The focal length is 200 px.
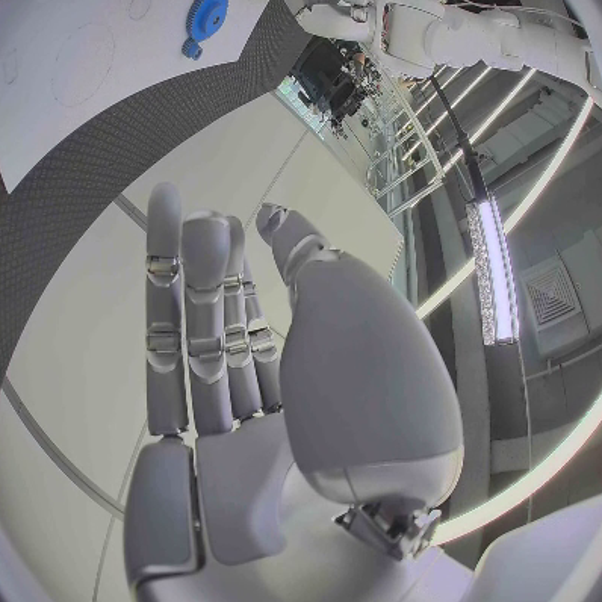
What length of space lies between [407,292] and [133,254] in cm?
254.2

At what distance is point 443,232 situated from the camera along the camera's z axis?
2.17m

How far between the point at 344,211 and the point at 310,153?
14.18 inches

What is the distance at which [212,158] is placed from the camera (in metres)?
0.98

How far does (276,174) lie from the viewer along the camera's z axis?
1111 millimetres

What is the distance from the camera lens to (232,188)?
1.03 m

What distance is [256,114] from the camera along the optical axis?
3.446ft

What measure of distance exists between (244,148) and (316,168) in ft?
1.49

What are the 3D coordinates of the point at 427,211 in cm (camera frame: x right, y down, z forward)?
(179.6, -100.5, 242.7)

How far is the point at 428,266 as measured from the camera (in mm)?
2224

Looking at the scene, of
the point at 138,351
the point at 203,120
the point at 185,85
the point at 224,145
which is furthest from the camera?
the point at 224,145

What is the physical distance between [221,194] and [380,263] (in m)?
1.04

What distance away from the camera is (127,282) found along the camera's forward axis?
2.480 ft

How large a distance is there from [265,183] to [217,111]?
773mm

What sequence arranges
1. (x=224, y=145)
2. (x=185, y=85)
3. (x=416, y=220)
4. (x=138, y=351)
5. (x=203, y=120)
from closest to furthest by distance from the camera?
(x=185, y=85)
(x=203, y=120)
(x=138, y=351)
(x=224, y=145)
(x=416, y=220)

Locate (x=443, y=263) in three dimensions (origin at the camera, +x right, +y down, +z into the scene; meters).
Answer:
(1.733, -0.342, 2.077)

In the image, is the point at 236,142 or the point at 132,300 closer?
the point at 132,300

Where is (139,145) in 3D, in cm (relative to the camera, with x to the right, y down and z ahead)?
(-22.8, -17.2, 19.7)

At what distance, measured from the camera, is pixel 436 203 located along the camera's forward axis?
234.4 cm

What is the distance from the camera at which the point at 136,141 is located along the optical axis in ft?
0.60

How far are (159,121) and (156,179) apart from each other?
0.91 metres

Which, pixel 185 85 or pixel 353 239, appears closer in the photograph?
pixel 185 85

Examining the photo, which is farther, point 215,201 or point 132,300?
point 215,201
